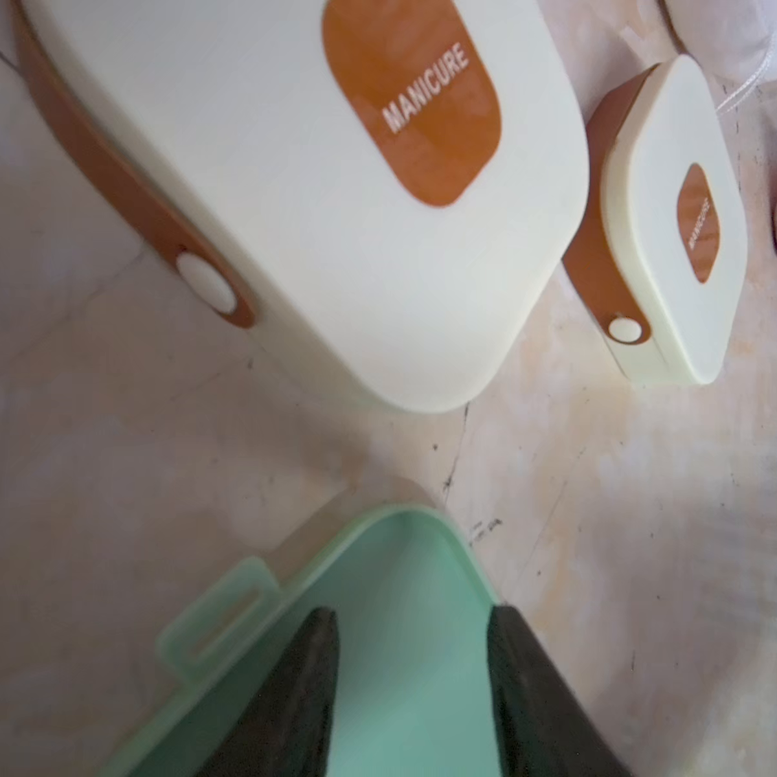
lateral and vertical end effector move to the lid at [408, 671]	0.0 centimetres left / 2.1 centimetres down
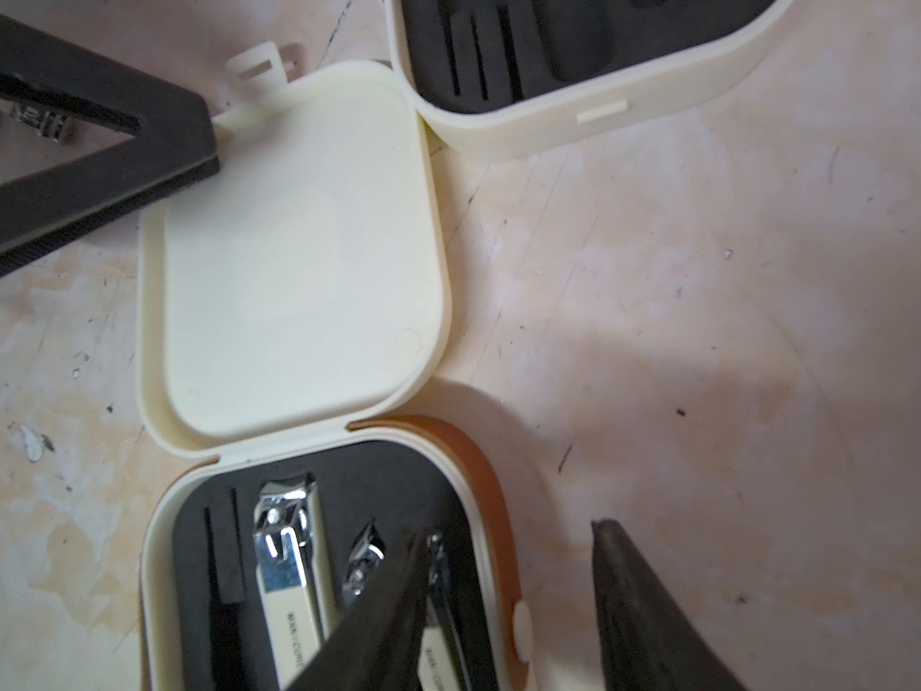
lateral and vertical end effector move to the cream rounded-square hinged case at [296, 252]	6.9 centimetres left / 4.9 centimetres up
